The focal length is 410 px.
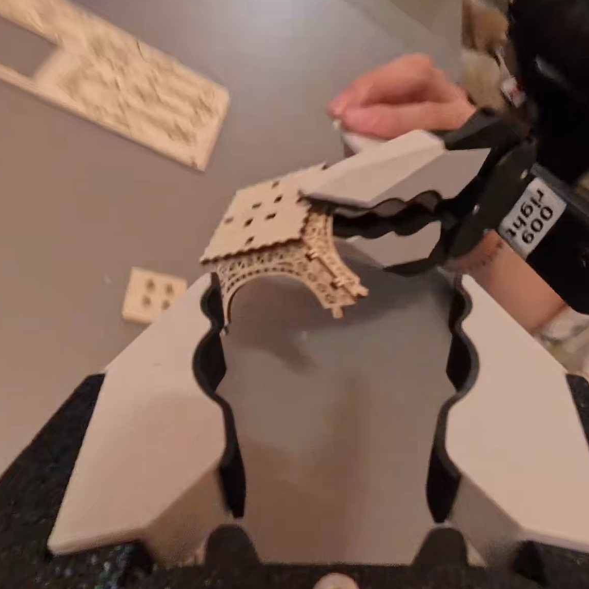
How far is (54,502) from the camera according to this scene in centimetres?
6.8

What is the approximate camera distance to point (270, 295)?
0.293 meters

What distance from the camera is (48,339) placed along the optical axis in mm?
226

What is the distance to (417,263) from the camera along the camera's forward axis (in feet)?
0.741

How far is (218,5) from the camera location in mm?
410

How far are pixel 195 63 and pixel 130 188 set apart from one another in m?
0.146

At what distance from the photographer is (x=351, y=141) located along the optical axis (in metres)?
0.183

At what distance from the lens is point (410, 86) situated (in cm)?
20.0

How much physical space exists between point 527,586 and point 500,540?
0.042ft

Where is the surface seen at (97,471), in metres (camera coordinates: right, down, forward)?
(-0.032, 0.030, 0.072)

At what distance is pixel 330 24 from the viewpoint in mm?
489

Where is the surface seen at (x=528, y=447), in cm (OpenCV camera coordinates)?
(4.2, 2.7, 6.8)

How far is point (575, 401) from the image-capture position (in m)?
0.077

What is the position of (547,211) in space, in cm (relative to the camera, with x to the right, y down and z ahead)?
(14.5, -4.7, 22.2)
